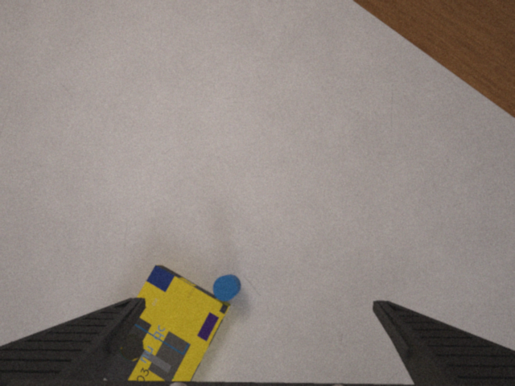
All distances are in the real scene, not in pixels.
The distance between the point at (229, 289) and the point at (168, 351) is 0.094 metres.
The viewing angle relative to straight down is 14 deg.
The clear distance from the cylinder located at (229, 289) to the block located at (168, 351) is 0.005 metres.
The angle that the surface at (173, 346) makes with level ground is 0 deg.
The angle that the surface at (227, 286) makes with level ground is 0 deg.
